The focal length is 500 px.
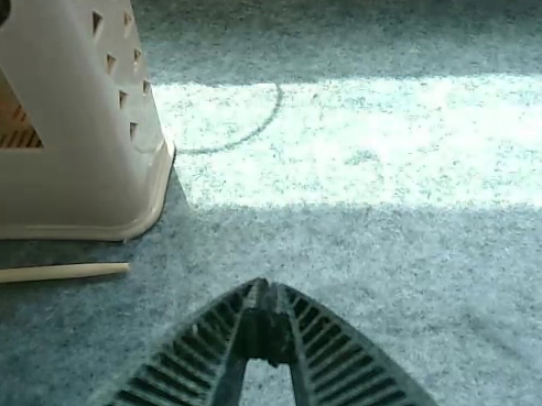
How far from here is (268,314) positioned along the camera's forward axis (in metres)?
0.117

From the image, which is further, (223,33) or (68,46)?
(223,33)

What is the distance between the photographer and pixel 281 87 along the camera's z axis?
294mm

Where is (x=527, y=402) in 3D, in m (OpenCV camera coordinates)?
(0.093, 0.073, 0.177)

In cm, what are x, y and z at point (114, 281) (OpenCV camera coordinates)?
(-6.6, 3.3, 21.4)

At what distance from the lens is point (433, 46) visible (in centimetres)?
31.8

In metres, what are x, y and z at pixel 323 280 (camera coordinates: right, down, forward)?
(0.022, 0.033, 0.211)

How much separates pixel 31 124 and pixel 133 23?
0.057m

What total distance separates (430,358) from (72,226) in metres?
0.160

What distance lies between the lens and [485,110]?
27.7 centimetres

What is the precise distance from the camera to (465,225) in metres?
0.227

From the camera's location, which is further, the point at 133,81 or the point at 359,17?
the point at 359,17

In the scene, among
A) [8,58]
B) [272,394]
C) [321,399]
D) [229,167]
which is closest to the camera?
[321,399]

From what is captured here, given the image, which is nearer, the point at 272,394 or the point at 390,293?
the point at 272,394

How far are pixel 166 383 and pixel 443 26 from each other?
1.036ft

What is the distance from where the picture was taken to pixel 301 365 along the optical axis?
0.319 feet

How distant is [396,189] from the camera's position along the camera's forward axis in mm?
242

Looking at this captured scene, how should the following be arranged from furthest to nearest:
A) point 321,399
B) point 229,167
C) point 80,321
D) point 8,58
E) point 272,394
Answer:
point 229,167 → point 80,321 → point 272,394 → point 8,58 → point 321,399

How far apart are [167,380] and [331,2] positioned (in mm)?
320

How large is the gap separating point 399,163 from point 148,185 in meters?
0.125

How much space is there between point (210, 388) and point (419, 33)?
0.299 metres

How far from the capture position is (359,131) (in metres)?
0.269

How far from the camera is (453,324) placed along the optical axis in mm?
197
